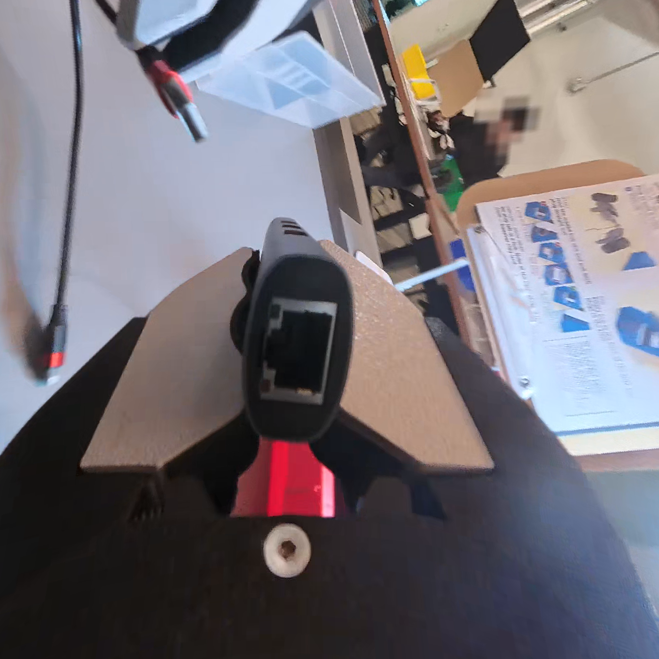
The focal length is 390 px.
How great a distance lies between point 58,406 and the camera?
0.230ft

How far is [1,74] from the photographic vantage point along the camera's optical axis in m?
0.152

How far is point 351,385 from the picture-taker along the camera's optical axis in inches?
3.16

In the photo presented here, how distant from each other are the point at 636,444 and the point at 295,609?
534 mm

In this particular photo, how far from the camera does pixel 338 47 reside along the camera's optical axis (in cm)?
47.6

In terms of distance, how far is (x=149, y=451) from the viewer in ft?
0.216

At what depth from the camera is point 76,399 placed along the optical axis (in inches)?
2.83

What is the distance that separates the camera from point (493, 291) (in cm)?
49.8

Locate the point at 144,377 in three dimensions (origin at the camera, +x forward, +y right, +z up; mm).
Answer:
(77, -38, -9)

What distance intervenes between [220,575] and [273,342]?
0.029 metres

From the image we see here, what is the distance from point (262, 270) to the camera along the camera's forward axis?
6.0 cm

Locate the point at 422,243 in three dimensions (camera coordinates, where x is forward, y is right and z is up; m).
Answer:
(1.788, 0.407, 0.414)

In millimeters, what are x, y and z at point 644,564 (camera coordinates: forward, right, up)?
(2418, 1595, -1159)

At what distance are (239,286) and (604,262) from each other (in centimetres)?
53.6

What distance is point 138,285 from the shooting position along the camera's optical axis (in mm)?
207
